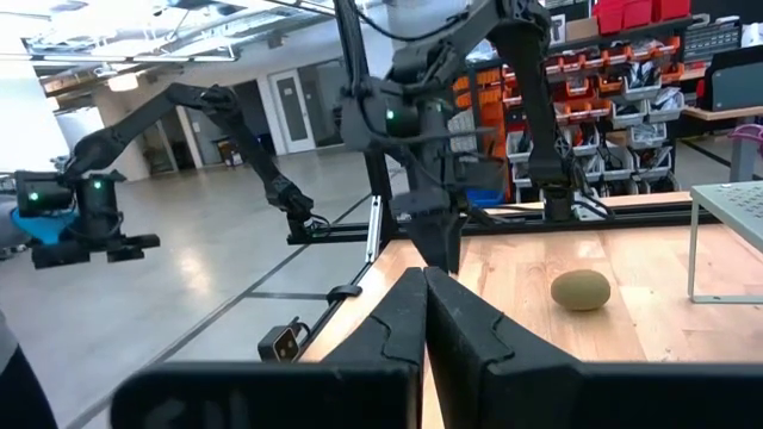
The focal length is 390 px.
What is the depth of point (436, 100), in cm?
43.5
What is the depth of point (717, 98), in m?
1.82
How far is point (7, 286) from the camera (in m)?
3.88
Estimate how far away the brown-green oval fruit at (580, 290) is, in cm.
51.0
